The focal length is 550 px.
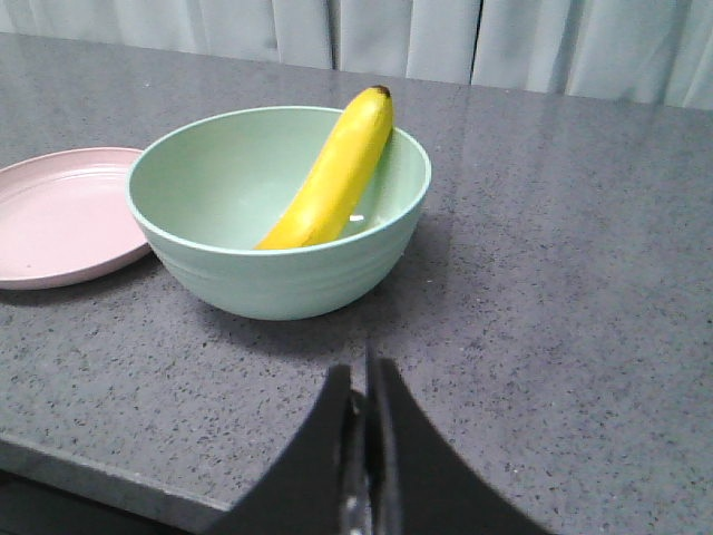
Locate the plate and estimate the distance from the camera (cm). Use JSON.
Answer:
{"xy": [56, 217], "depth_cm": 47.8}

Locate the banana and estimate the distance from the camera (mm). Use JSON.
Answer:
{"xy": [331, 172], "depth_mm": 386}

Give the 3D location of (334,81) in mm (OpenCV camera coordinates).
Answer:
(-25, -235, 751)

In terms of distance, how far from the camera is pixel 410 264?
43.0 centimetres

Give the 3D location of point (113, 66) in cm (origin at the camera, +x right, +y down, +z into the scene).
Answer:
(-34.5, -27.0, 79.6)

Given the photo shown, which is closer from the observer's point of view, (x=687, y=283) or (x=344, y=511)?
(x=344, y=511)

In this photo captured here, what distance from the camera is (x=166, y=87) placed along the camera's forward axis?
0.733m

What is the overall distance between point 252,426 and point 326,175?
0.174 meters

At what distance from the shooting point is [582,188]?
52.5cm

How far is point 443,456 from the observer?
7.8 cm

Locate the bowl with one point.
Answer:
(279,212)

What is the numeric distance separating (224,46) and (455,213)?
1.676 feet

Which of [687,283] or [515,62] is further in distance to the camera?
[515,62]

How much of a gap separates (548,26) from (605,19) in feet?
0.206

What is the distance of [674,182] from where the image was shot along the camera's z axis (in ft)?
1.754

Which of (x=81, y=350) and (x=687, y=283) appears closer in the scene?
(x=81, y=350)

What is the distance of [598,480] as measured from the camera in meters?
0.286

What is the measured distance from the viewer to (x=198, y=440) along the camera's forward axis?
1.003 ft

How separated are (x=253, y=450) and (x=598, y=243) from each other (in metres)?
0.320

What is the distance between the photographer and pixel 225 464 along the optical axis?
29.4 centimetres
